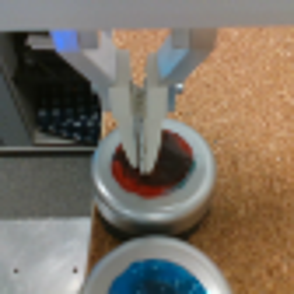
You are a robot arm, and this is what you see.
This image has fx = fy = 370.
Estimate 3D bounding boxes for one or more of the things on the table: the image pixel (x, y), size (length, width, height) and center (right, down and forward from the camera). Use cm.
1. round silver metal tin: [127, 211], [6.5, 5.7, 4.1], [0.4, 2.3, 20.5] cm

